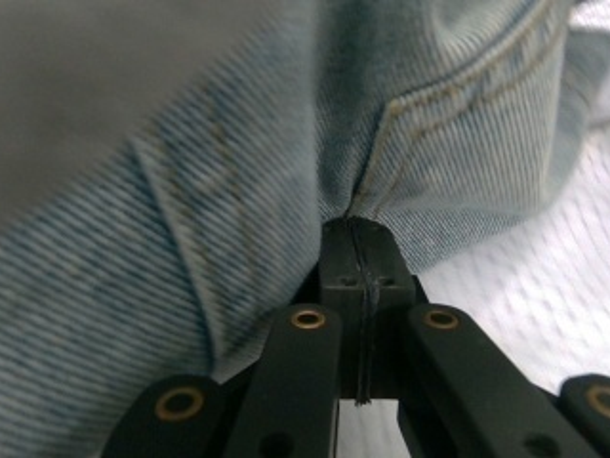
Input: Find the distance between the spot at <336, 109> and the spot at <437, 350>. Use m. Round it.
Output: 0.06 m
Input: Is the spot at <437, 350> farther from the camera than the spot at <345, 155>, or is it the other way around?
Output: The spot at <345, 155>
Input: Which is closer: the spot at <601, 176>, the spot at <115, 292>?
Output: The spot at <115, 292>
